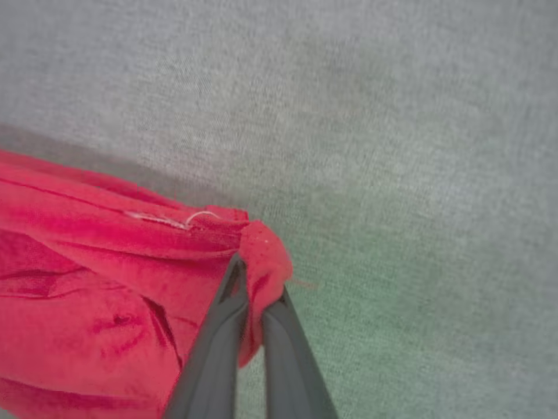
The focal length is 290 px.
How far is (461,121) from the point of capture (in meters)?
0.14

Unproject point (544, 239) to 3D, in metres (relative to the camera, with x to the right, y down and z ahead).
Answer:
(0.117, 0.013, 0.136)

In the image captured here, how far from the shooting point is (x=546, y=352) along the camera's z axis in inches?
5.31

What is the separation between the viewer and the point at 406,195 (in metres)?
0.14

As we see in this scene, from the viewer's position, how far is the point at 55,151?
0.435ft

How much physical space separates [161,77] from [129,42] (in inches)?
1.01

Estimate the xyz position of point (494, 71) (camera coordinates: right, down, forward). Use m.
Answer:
(0.098, -0.063, 0.138)

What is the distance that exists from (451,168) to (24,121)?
0.21 meters

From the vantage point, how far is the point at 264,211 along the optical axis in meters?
0.13

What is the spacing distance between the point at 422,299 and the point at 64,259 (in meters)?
0.17

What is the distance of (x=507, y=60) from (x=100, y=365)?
0.23 metres

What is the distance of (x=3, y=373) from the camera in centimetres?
12.3

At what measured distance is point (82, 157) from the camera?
0.13 m

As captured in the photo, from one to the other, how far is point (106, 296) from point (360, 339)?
11.9 cm

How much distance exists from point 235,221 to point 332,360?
7.6 centimetres

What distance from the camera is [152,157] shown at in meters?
0.13

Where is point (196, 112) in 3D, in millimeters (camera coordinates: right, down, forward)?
(-39, -46, 133)

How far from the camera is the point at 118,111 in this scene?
133 mm
